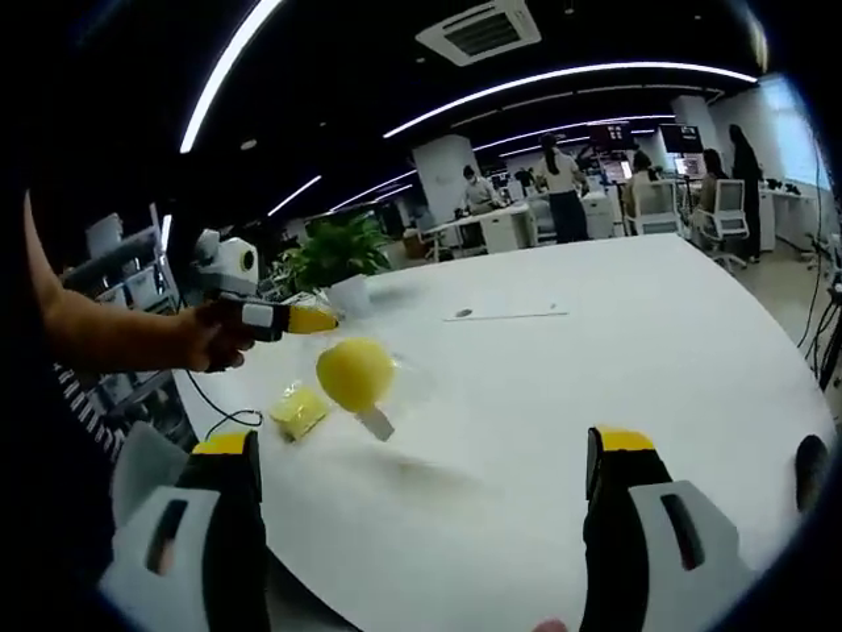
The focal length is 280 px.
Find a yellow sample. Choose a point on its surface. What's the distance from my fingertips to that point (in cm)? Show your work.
Where the fingertips would meet: at (446, 423), depth: about 12.8 cm
Yellow sample: at (353, 373), depth: about 25.6 cm
Ahead = object depth - fingertip depth = 25.6 - 12.8 = 12.8 cm
Right of the fingertips: about -7.9 cm
Down from the fingertips: about 0.5 cm
Straight-line distance = sqrt(ahead^2 + right^2 + down^2) = sqrt(12.8^2 + (-7.9)^2 + 0.5^2) = 15.0 cm
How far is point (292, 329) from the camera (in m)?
0.26
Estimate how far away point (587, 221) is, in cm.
249.2
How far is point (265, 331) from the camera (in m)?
0.25
